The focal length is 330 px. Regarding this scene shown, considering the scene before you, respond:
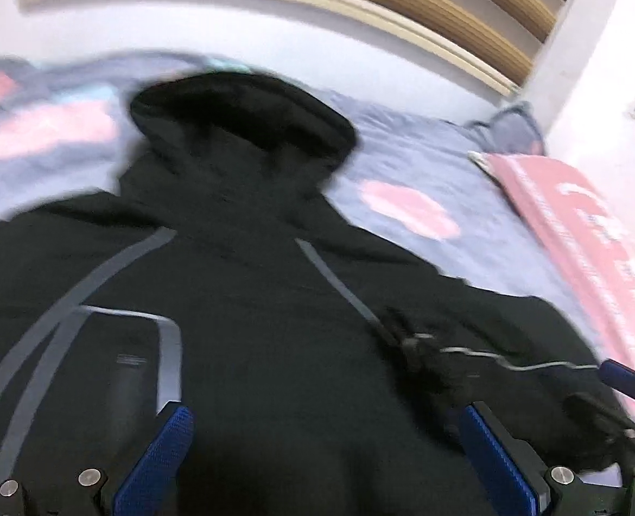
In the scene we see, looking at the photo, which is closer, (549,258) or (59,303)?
(59,303)

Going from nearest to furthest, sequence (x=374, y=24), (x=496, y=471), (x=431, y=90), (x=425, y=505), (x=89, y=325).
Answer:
(x=496, y=471)
(x=425, y=505)
(x=89, y=325)
(x=374, y=24)
(x=431, y=90)

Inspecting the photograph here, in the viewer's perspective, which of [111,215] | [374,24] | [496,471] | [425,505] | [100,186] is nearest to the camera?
[496,471]

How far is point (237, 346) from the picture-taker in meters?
0.206

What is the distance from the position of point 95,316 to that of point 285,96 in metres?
0.321

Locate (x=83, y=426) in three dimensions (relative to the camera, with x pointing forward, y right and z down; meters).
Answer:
(0.131, -0.129, 0.085)

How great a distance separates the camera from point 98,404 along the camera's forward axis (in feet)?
0.476

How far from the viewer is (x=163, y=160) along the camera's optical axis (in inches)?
11.94

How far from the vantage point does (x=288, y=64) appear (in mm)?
730

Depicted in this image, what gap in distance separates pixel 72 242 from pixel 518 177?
2.728 ft

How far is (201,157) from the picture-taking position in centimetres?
33.7

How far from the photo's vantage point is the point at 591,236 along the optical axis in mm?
526

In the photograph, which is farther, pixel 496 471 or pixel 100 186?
pixel 100 186

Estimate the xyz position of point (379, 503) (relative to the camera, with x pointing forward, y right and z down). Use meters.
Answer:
(0.150, 0.034, 0.137)

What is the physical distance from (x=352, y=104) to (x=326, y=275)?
59.6 cm

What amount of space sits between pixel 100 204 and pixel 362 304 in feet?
0.785

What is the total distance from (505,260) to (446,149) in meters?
0.394

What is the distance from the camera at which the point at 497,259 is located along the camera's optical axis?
1.555ft

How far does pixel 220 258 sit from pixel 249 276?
30 millimetres

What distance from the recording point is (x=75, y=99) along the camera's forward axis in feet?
1.376

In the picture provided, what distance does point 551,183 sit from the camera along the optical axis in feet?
2.110

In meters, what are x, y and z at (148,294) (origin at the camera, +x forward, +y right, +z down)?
(0.211, -0.117, 0.022)

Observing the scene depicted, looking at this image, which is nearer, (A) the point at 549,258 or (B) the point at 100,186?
(B) the point at 100,186
